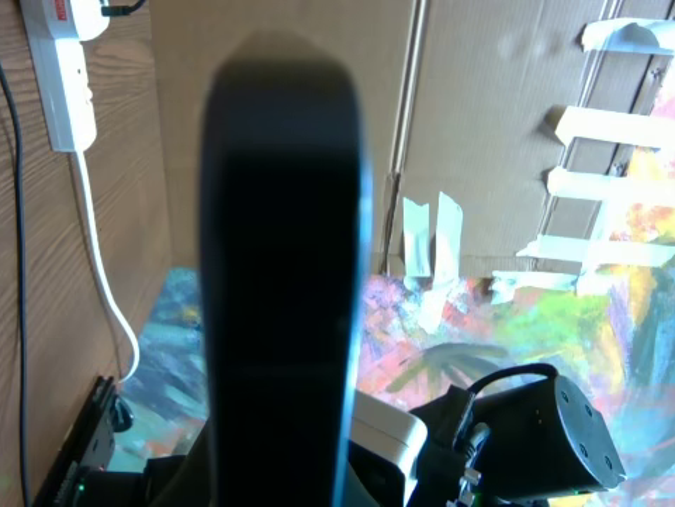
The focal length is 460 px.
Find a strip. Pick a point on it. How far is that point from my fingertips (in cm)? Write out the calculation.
Where the fingertips would meet: at (269, 416), depth ~ 9.5 cm
Strip: at (551, 247), depth ~ 93.9 cm
Forward = object depth - fingertip depth = 93.9 - 9.5 = 84.4 cm
Right of the fingertips ~ 57.5 cm
Down from the fingertips ~ -4.8 cm
Straight-line distance = sqrt(forward**2 + right**2 + down**2) = sqrt(84.4**2 + 57.5**2 + (-4.8)**2) = 102.2 cm
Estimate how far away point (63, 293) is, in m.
0.468
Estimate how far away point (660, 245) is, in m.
0.937
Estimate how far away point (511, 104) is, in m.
0.804
